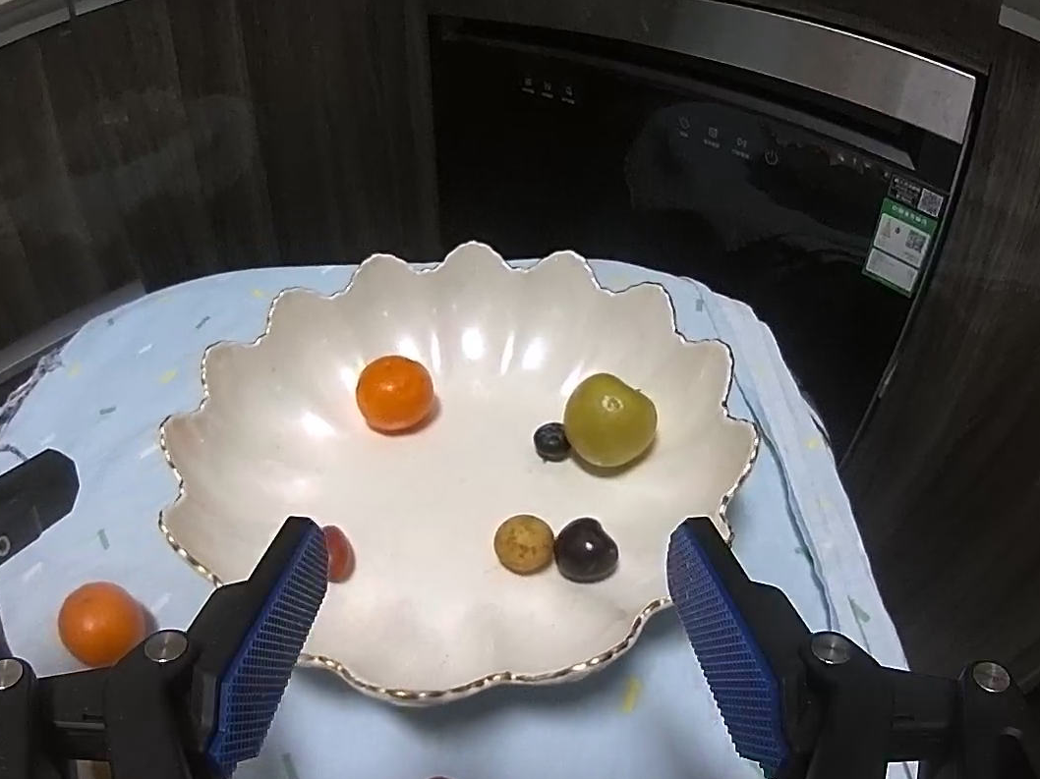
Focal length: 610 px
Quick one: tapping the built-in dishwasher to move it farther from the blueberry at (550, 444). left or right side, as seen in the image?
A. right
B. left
B
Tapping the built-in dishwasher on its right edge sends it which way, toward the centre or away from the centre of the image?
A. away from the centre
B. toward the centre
B
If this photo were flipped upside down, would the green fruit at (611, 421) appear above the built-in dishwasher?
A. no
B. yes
B
